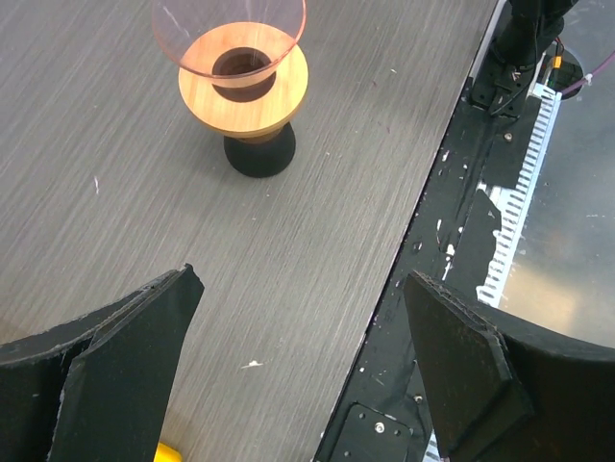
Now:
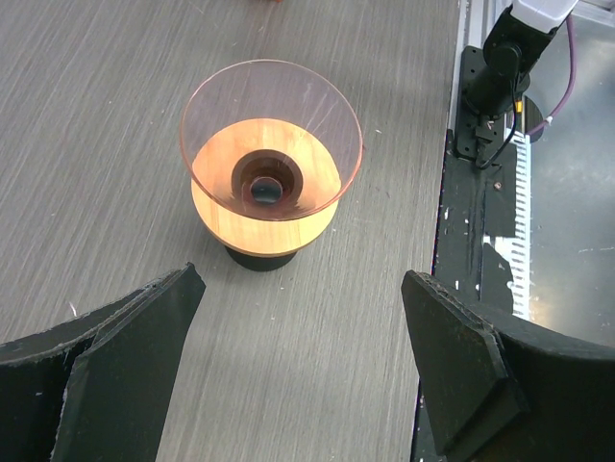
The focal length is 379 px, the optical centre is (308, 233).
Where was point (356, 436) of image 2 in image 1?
[305, 333]
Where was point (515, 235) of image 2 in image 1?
[516, 188]
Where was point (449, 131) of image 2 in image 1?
[469, 78]
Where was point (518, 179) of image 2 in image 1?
[534, 134]
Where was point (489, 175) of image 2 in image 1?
[501, 126]
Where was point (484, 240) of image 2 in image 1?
[479, 186]
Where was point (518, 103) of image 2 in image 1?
[556, 58]
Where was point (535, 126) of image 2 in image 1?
[572, 84]
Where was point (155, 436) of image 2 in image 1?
on the gripper
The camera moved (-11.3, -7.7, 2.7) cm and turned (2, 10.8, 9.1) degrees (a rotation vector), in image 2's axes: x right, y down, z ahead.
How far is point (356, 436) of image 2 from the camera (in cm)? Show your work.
In image 1: (305, 333)
Lens distortion: small
Without the rotation = (305, 333) rotated by (-2, -10.8, -9.1) degrees = (250, 354)
Disparity in x = 250 - 356 = -106 px
Pixels from centre = 250 - 308 = -58 px
Depth = (focal length * move right - pixels from centre * move ahead) / disparity = (379 * (-11.3) - (-58) * 2.7) / (-106) = (-4282.7 - (-156.6)) / (-106) = -4126.1 / (-106) = 38.9 cm
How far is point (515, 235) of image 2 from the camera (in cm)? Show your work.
In image 1: (516, 188)
Lens distortion: small
Without the rotation = (516, 188) rotated by (-2, -10.8, -9.1) degrees = (423, 180)
Disparity in x = 423 - 515 = -92 px
Pixels from centre = 423 - 308 = 115 px
Depth = (focal length * move right - pixels from centre * move ahead) / disparity = (379 * (-11.3) - 115 * 2.7) / (-92) = (-4282.7 - 310.5) / (-92) = -4593.2 / (-92) = 49.9 cm
